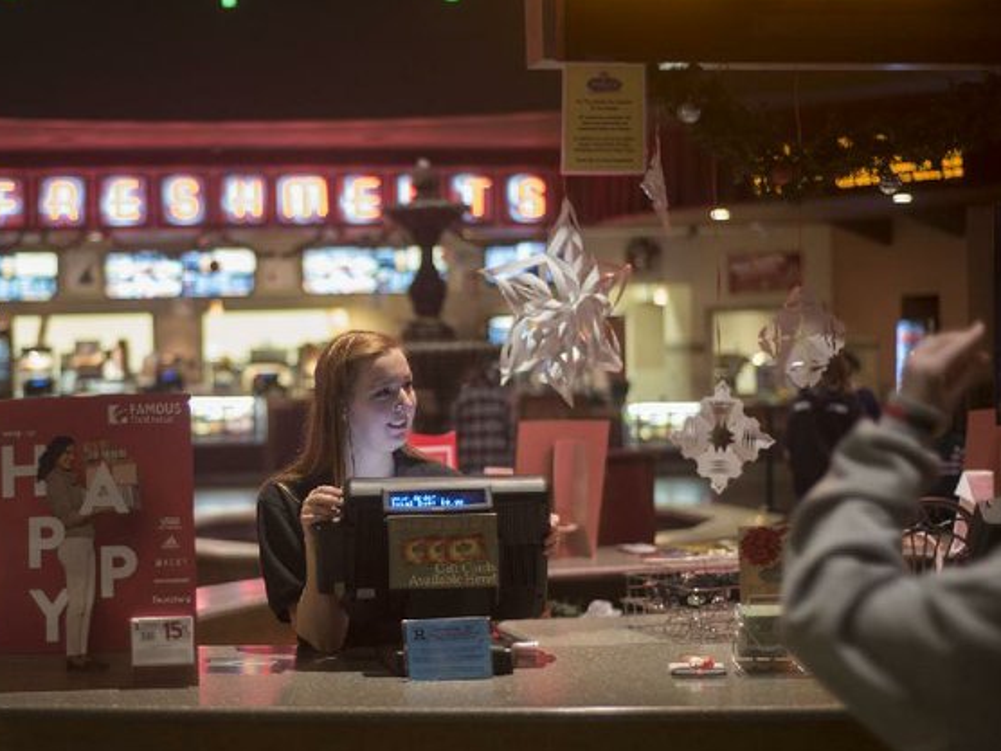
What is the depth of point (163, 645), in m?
3.90
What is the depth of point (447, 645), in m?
3.88
